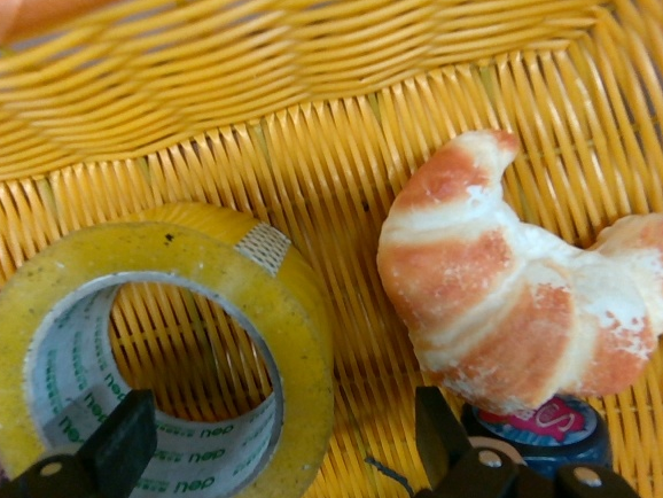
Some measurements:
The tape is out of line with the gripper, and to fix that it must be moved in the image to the right.
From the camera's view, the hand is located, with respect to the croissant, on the left.
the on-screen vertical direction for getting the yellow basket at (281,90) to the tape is down
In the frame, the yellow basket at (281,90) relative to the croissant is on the left.
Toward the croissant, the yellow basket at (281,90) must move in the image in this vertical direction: down.
